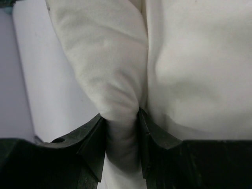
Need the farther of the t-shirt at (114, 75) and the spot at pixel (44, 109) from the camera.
The spot at pixel (44, 109)

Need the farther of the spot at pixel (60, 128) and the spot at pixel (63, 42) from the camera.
The spot at pixel (60, 128)

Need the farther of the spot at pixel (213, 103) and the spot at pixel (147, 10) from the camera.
The spot at pixel (147, 10)

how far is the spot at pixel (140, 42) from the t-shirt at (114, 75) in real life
Roughly 3.5cm

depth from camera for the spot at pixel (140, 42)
Roughly 12.4cm

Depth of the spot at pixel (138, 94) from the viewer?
Roughly 12.9cm

